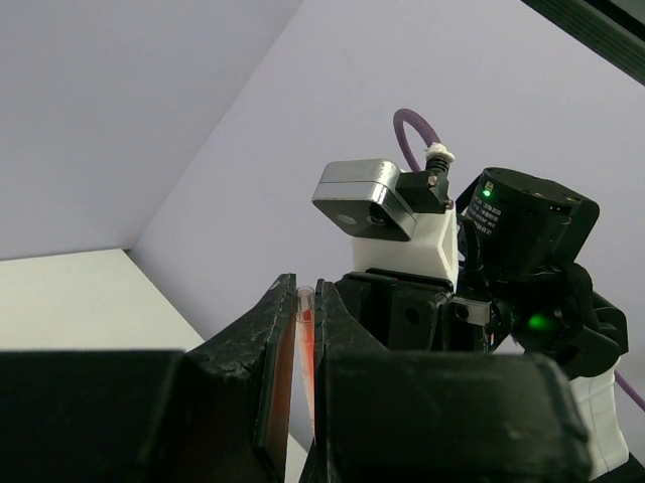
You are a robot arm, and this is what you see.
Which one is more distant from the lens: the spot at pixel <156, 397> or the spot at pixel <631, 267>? The spot at pixel <631, 267>.
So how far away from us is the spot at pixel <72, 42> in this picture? Approx. 19.4 inches.
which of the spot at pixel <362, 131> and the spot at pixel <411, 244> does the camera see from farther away The spot at pixel <362, 131>.
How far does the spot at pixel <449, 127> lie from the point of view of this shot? Approx. 27.5 inches.
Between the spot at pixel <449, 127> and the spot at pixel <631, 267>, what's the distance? Approx. 14.5 inches.
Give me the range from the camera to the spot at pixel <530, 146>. Approx. 25.8 inches.
